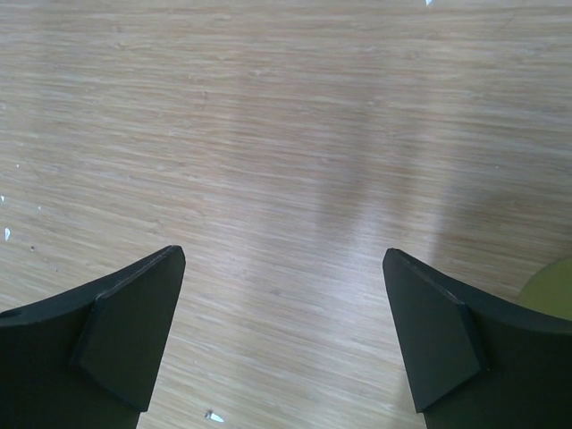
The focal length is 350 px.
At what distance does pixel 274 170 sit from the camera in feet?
1.02

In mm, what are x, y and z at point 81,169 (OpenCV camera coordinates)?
(-228, -50, 385)

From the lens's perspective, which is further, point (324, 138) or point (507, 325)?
point (324, 138)

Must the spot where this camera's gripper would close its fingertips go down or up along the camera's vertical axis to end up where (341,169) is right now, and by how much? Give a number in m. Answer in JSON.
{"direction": "up", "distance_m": 0.055}

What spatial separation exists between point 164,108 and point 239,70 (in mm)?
87

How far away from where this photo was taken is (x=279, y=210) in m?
0.31

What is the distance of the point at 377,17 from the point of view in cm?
27.0

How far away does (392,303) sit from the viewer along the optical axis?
0.457 feet

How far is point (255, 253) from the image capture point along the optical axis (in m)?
0.32

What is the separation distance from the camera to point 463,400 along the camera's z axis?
0.08 m

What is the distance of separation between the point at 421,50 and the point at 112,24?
0.30 meters

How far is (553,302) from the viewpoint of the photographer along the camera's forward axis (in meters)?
0.20

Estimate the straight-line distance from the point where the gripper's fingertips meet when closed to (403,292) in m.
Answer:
0.05

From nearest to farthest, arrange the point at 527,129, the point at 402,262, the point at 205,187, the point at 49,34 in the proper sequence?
the point at 402,262, the point at 527,129, the point at 205,187, the point at 49,34

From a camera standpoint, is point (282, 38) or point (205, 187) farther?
point (205, 187)

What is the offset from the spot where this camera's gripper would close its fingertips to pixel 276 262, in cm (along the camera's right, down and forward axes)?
(-0.7, 2.6, 16.8)

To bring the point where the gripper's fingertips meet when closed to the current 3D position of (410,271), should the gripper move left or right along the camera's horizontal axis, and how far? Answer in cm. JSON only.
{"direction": "right", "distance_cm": 4.5}

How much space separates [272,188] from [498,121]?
18.2 centimetres

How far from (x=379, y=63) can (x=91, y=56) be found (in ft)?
0.98

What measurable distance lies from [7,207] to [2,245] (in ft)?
0.17

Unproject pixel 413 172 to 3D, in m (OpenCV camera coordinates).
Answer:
(0.098, -0.033, 0.272)

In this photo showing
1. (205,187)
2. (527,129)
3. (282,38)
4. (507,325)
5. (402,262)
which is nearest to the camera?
(507,325)

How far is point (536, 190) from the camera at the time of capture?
0.24 meters

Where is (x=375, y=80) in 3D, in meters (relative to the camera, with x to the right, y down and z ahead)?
(0.070, -0.105, 0.275)

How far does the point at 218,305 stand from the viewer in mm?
343

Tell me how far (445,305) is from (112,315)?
0.09 meters

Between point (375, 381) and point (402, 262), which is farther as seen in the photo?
point (375, 381)
